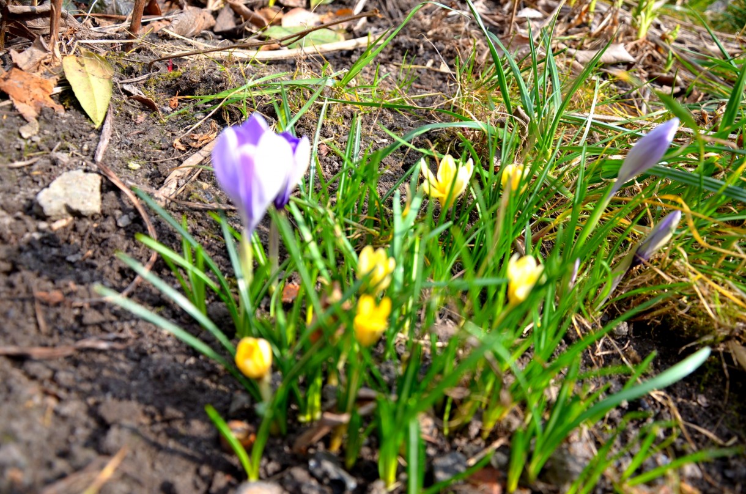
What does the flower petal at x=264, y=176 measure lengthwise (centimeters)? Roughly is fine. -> 4 centimetres
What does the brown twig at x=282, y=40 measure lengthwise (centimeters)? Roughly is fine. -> 16 centimetres
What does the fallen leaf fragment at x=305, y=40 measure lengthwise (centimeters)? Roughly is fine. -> 6 centimetres
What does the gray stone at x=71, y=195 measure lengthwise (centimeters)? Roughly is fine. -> 3 centimetres
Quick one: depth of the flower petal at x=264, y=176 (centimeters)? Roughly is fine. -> 31 centimetres
